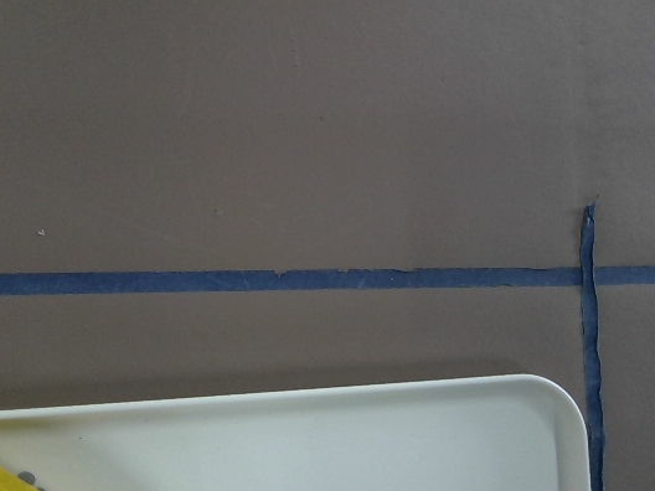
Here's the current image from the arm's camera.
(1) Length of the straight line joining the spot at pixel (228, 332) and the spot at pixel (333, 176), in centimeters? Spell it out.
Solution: nine centimetres
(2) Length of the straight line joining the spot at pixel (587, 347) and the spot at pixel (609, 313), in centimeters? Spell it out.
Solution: two centimetres
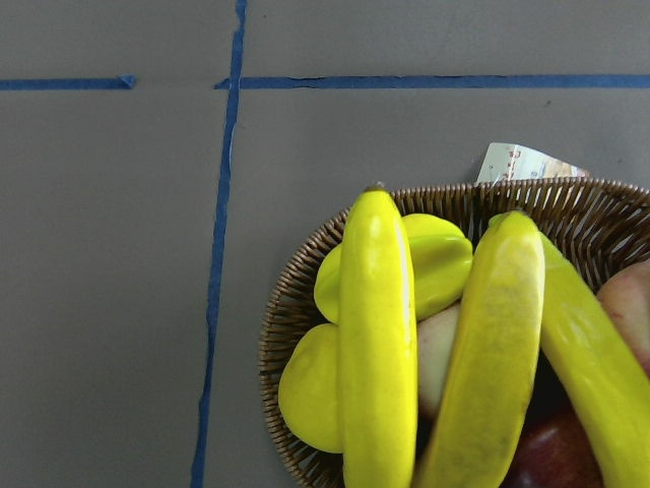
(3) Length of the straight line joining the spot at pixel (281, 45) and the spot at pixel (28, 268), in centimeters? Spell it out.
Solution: twenty-eight centimetres
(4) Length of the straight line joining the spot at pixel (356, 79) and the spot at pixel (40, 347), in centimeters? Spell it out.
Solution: thirty-four centimetres
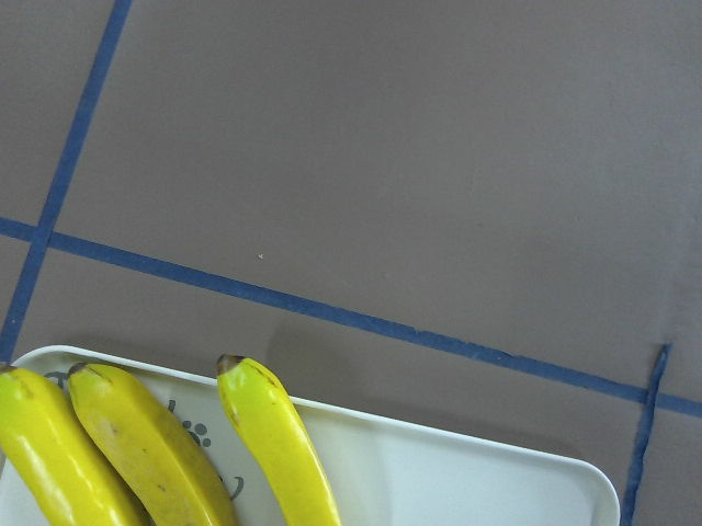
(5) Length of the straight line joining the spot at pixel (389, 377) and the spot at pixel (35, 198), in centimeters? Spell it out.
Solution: twenty-four centimetres
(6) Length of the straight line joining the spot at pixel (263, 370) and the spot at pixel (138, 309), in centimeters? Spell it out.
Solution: nine centimetres
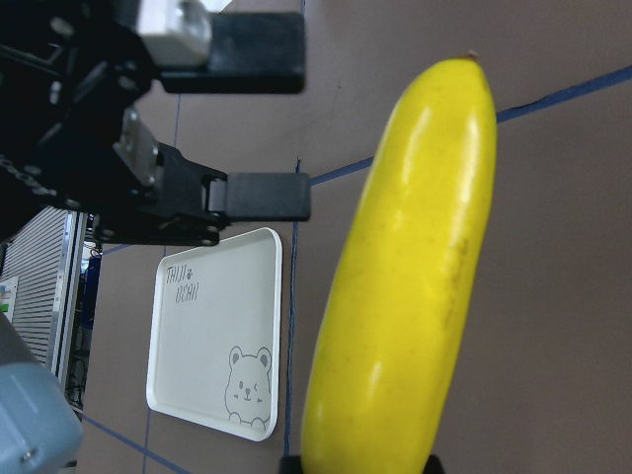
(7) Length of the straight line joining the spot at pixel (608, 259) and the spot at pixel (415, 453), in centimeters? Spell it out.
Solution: twenty-six centimetres
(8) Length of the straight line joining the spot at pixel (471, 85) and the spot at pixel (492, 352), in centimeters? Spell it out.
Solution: twenty-eight centimetres
